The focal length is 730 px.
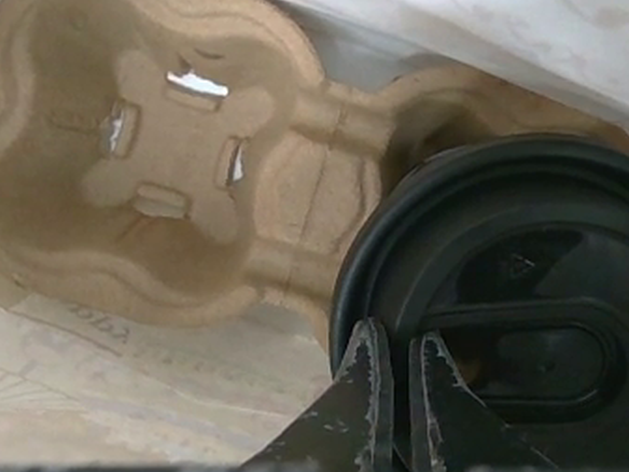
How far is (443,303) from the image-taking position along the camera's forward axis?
136 mm

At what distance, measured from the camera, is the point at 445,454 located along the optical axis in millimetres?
77

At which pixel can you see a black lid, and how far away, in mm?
(570,303), 130 mm

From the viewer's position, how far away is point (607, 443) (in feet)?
0.471

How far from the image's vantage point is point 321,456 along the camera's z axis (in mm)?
79

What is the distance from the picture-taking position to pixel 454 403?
0.311ft

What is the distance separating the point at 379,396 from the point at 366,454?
2.1 centimetres

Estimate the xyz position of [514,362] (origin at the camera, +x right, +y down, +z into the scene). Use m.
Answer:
(0.040, 0.025, 0.142)

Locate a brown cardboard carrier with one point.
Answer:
(122,153)

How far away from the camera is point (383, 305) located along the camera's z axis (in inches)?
5.48

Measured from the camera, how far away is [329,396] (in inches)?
3.95

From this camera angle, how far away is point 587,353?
5.45 inches

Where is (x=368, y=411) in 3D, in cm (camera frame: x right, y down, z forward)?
(0.7, 2.2, 9.3)
